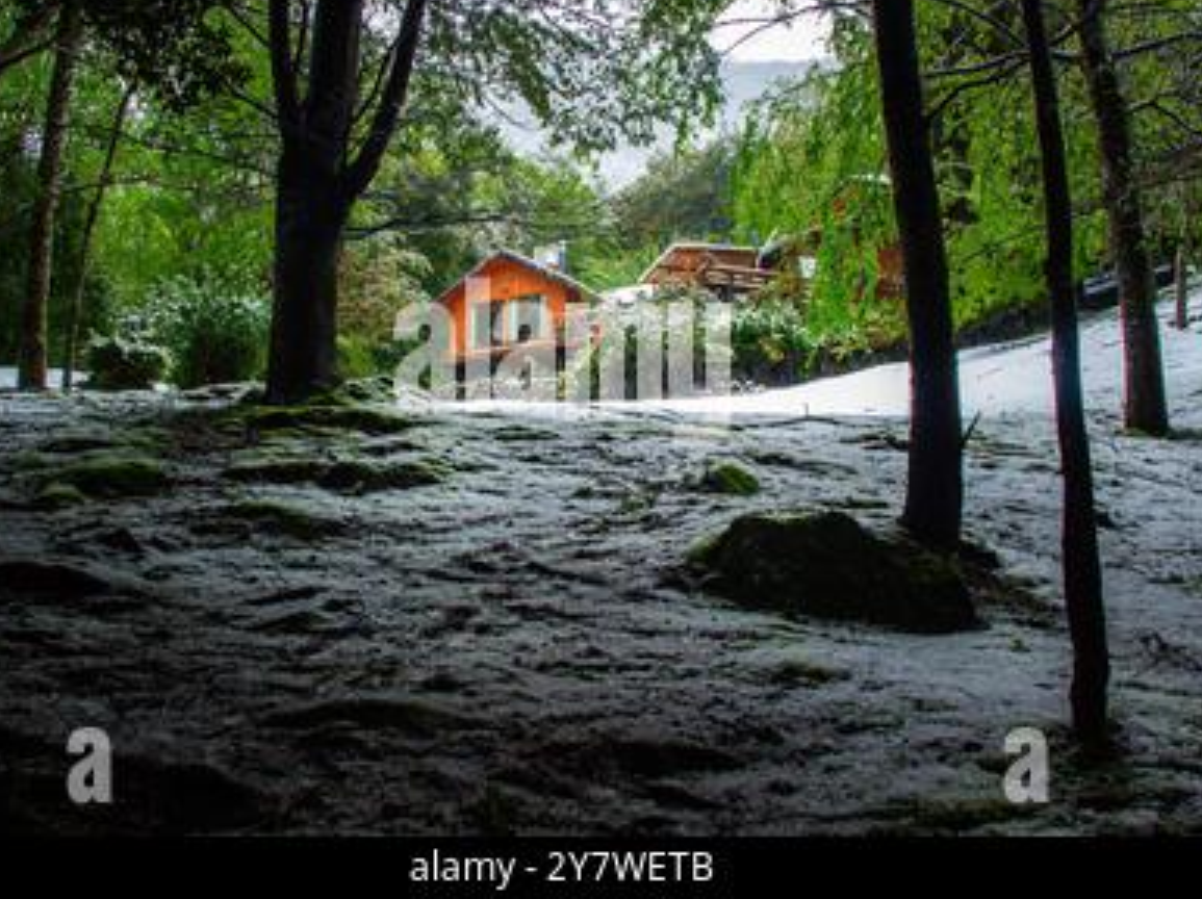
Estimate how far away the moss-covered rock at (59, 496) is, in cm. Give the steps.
Edge pixels: (34, 499), (82, 493)
Actual size ≈ 27.0 cm
Apparent size = √((82 − 34)² + (499 − 493)²) = 48 px
Focal length ≈ 940 px
Distance = focal length × actual size / apparent size = 940 × 27.0 / 48 = 528.8 cm
